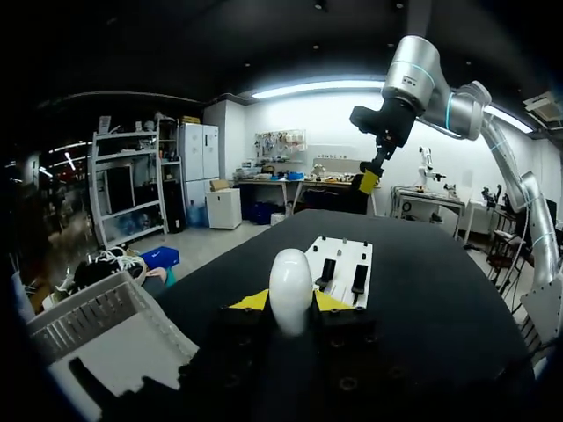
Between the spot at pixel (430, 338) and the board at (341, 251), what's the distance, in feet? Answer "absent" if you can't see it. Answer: about 1.0 feet
